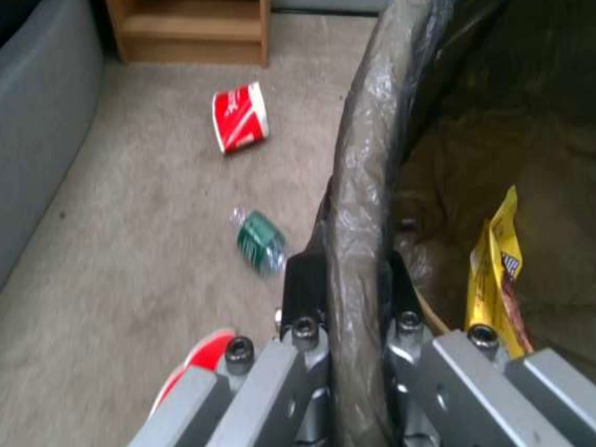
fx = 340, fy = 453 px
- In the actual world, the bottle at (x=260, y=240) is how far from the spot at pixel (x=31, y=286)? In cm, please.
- around 35.0 cm
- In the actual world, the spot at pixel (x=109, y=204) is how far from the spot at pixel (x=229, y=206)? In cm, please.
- around 21.1 cm
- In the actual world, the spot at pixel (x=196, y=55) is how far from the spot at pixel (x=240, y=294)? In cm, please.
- around 62.5 cm
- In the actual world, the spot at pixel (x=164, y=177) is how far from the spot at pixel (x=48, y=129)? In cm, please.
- around 19.4 cm
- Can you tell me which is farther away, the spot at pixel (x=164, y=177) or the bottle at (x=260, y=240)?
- the spot at pixel (x=164, y=177)
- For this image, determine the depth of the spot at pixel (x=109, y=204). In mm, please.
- around 629 mm
